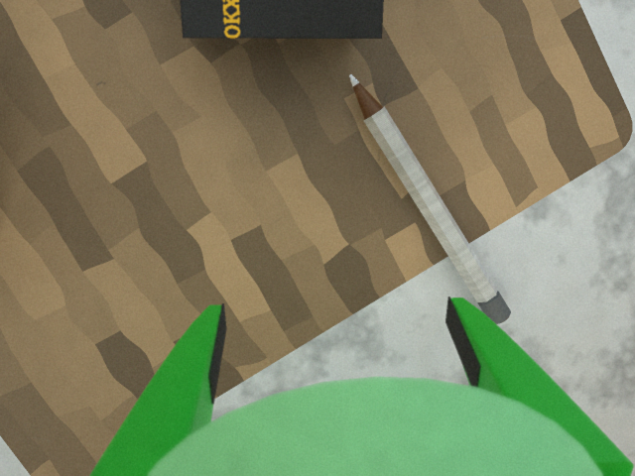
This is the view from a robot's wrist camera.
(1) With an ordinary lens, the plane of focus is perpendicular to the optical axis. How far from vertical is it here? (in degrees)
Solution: 79 degrees
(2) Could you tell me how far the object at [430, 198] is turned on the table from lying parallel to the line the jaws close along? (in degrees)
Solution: 58 degrees
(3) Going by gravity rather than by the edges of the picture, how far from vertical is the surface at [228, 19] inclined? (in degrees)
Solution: 76 degrees
